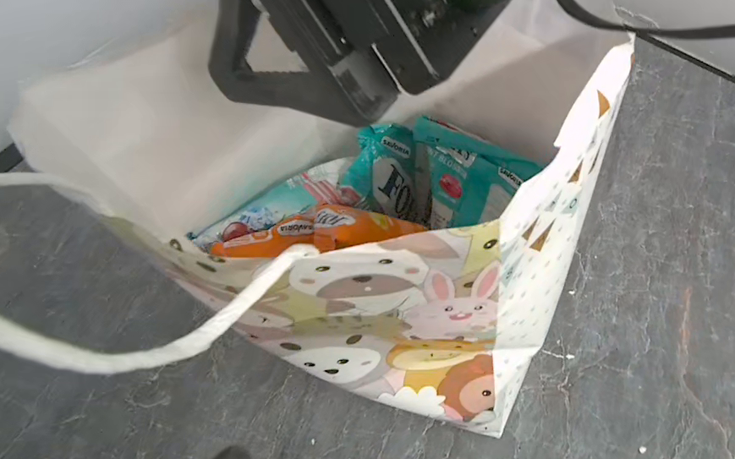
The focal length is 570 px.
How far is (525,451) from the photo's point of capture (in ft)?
1.329

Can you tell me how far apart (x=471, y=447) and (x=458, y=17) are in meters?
0.318

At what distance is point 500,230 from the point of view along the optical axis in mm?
195

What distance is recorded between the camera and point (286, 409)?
448mm

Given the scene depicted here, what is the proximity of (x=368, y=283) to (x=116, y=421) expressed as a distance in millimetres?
307

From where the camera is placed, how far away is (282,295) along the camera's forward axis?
0.229m

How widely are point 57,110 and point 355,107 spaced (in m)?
0.127

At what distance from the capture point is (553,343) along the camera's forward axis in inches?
17.01

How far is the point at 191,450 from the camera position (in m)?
0.447

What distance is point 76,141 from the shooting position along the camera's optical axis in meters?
0.258

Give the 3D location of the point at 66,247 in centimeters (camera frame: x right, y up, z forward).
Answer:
(-22.2, -0.7, 53.2)

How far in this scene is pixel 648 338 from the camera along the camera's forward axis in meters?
0.421

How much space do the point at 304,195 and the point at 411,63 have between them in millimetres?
227

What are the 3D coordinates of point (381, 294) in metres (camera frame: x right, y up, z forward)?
(0.008, -0.023, 0.231)

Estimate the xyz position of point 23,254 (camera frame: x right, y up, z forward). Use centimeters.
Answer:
(-25.0, -1.1, 53.4)

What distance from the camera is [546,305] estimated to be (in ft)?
0.998

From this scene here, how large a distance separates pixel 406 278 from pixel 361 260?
0.022 metres
